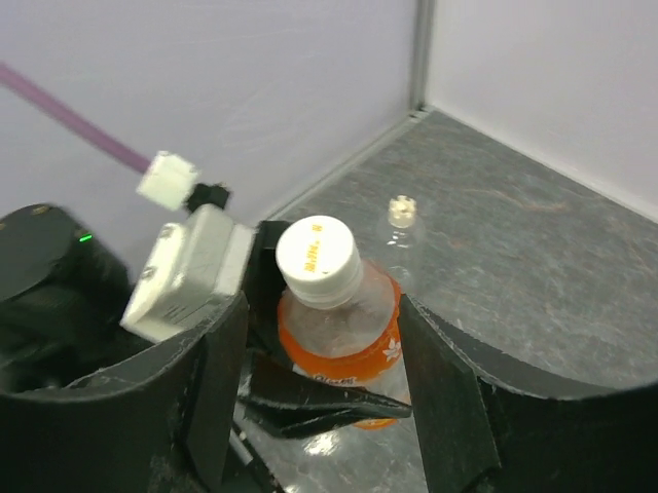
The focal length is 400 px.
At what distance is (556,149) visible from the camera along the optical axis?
751 mm

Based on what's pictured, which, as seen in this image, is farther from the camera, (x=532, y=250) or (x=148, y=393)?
(x=532, y=250)

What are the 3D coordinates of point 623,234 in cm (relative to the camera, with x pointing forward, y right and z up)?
(65.5, 48.9, 2.1)

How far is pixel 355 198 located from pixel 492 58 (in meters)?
0.37

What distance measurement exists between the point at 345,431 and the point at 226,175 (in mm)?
448

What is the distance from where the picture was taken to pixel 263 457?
51.5 centimetres

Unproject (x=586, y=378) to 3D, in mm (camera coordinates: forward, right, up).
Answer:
(531, 347, -175)

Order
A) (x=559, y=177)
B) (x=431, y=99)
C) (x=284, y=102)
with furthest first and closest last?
(x=431, y=99), (x=559, y=177), (x=284, y=102)

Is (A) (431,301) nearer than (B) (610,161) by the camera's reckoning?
Yes

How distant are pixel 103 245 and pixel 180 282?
0.10 metres

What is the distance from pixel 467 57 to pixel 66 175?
0.72 meters

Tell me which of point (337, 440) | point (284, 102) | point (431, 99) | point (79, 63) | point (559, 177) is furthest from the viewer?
point (431, 99)

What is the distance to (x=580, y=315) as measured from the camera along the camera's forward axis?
1.913ft

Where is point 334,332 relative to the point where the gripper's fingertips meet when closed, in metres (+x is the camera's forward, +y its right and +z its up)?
(0.028, 0.005, -0.017)

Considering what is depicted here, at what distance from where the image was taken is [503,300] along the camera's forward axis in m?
0.61

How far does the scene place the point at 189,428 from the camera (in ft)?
0.29

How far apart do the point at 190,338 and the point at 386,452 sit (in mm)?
479

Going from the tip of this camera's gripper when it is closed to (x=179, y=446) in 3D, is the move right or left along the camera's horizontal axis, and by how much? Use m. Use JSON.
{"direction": "left", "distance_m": 0.028}

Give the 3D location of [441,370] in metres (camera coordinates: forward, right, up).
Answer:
(0.094, 0.027, -0.029)

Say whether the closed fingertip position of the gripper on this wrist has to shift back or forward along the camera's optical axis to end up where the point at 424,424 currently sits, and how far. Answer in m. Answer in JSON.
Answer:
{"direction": "back", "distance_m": 0.037}

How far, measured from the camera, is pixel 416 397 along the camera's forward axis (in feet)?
0.39

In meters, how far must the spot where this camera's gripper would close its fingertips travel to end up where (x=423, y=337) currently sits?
0.05

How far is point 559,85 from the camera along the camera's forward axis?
67.9cm

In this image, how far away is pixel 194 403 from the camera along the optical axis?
0.09m

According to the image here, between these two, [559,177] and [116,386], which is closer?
[116,386]

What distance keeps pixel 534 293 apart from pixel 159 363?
63.4cm

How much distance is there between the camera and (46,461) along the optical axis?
0.05 m
